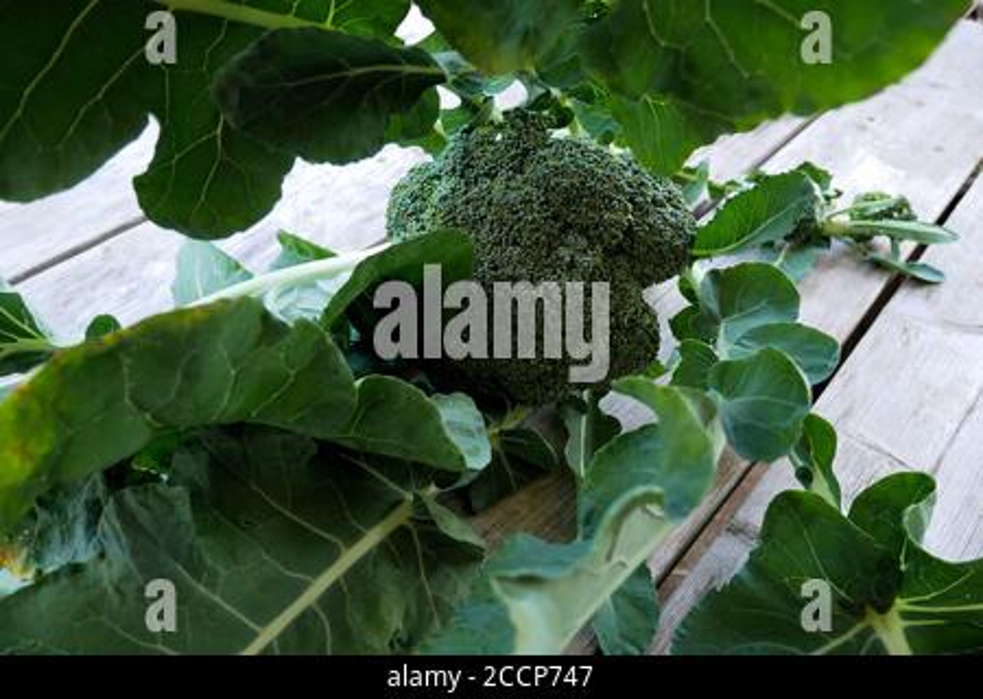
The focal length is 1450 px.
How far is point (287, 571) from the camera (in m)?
0.62
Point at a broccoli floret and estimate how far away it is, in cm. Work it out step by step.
Position in the image: (551, 234)
Edge pixels: (442, 156), (658, 326)
Apparent size = sqrt((658 - 442)**2 + (326 - 156)**2) = 275 px
Real size ~ 14.2 cm
Distance from the camera = focal length * real size / apparent size = 1450 * 14.2 / 275 = 74.9 cm
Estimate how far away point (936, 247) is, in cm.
94.7
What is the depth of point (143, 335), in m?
0.55
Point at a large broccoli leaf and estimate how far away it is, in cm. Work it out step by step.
Position in the image: (606, 538)
Edge pixels: (479, 652), (713, 411)
Apparent size = sqrt((713 - 479)**2 + (652 - 411)**2) = 336 px
Real size ~ 12.6 cm
Distance from the camera = focal length * real size / apparent size = 1450 * 12.6 / 336 = 54.4 cm
